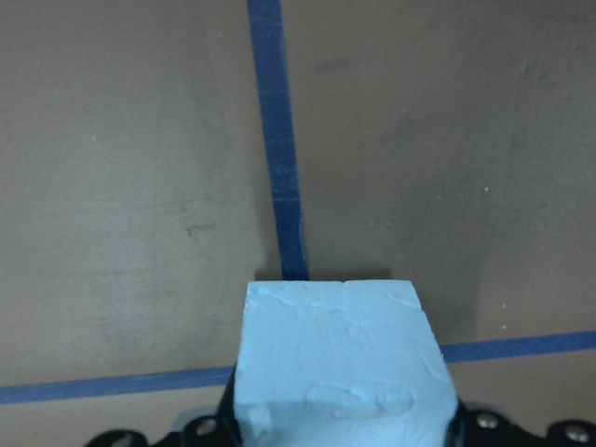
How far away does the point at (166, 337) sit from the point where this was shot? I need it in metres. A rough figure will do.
about 0.18 meters
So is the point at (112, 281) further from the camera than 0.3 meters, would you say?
nope
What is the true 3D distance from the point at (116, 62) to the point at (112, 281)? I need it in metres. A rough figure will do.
about 0.08 meters
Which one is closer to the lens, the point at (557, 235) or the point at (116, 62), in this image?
the point at (116, 62)
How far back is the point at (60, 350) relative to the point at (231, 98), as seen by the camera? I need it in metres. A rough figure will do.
about 0.04 meters
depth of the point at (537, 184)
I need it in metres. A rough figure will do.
about 0.16 meters
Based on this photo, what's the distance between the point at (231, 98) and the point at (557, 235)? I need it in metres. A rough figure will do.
about 0.13 meters
